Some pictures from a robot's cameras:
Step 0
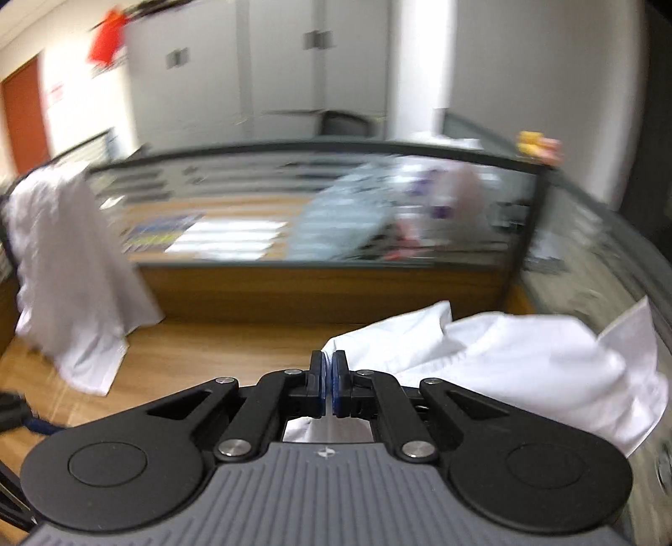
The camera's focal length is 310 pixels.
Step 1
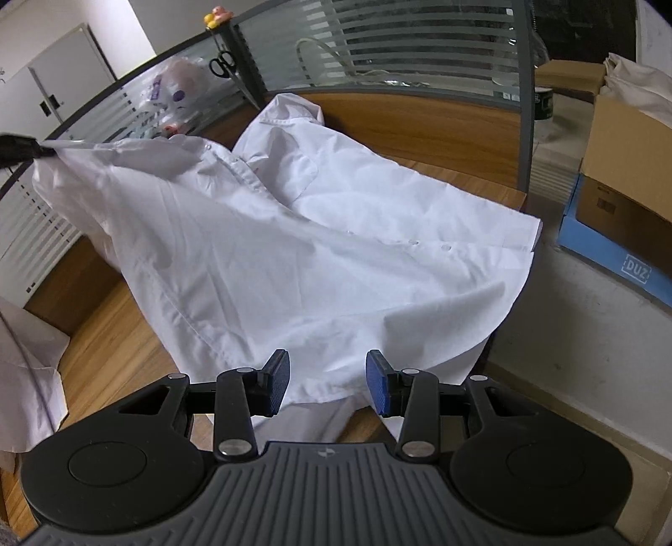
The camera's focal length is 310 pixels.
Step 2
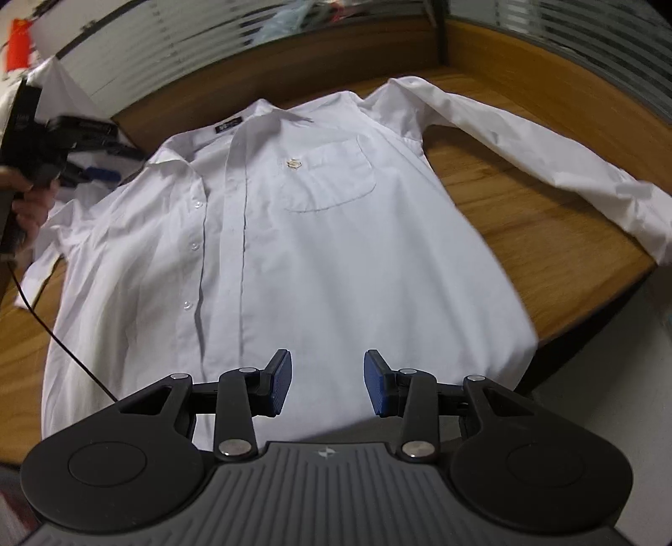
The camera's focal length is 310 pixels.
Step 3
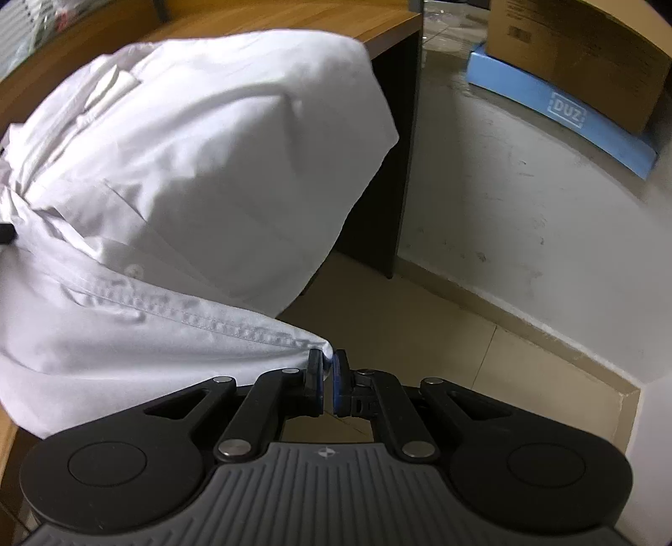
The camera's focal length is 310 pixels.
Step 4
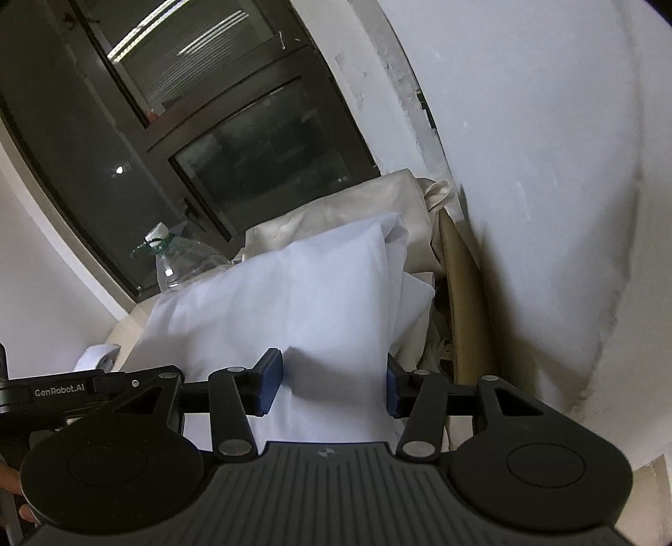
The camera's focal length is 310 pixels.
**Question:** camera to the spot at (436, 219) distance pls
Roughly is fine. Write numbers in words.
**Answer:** Two hundred eighty millimetres.

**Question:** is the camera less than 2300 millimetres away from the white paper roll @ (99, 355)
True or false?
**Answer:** True.

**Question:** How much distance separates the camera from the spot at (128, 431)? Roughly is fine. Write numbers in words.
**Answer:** Fifty-three millimetres.

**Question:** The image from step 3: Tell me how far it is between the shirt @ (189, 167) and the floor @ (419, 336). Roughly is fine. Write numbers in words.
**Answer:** Seven hundred sixty-five millimetres.

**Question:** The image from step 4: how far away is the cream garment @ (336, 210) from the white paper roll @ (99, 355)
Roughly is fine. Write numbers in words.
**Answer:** One thousand three hundred fifty-eight millimetres.

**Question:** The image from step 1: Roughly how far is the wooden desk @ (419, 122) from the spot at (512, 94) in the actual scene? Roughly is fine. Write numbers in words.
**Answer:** One hundred sixty-four millimetres.

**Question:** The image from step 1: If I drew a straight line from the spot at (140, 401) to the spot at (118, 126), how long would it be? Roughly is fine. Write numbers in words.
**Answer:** Six hundred forty-five millimetres.

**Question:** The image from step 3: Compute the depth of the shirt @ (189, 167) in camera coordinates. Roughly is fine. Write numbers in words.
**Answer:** One hundred forty-nine millimetres.

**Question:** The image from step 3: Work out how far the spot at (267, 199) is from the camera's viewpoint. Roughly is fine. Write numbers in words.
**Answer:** One hundred ninety-seven millimetres.

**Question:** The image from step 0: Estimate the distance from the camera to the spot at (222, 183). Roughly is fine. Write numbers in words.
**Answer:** Four hundred twenty millimetres.

